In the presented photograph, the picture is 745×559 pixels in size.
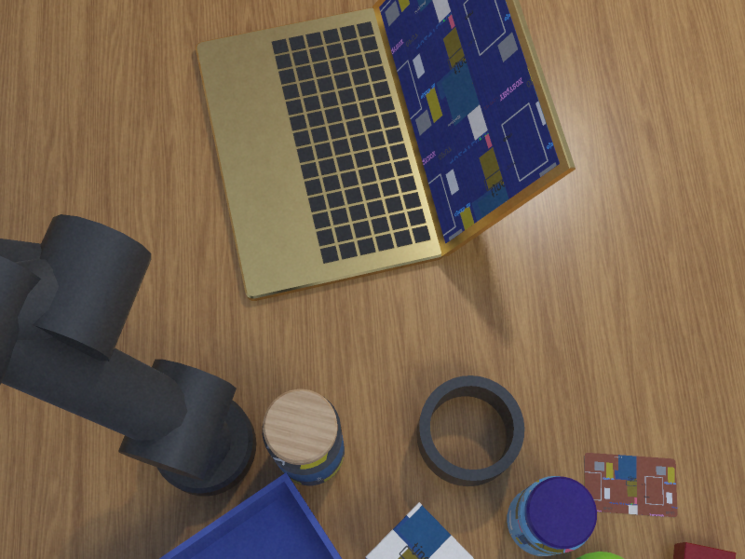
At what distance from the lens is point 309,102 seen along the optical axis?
98.5cm

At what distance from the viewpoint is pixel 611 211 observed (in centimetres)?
96.0

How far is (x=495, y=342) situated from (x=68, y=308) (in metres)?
0.456

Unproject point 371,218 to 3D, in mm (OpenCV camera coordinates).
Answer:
(-1, -62, 944)

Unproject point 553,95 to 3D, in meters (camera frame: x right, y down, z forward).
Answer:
(0.196, -0.199, 1.003)

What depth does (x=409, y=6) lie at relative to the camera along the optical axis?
0.970 metres

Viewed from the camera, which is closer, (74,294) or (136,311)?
(74,294)

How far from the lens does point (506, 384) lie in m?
0.902

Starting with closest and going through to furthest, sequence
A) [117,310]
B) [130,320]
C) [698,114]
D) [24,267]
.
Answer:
[24,267], [117,310], [130,320], [698,114]

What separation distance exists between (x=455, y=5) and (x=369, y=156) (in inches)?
6.82

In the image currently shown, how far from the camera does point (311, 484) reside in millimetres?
851

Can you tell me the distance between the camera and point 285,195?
951 mm

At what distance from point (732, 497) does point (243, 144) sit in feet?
1.944

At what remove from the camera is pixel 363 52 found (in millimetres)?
1005

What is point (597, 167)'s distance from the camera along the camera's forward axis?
976mm

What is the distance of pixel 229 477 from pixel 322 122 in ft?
1.243

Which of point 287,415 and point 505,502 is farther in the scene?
point 505,502
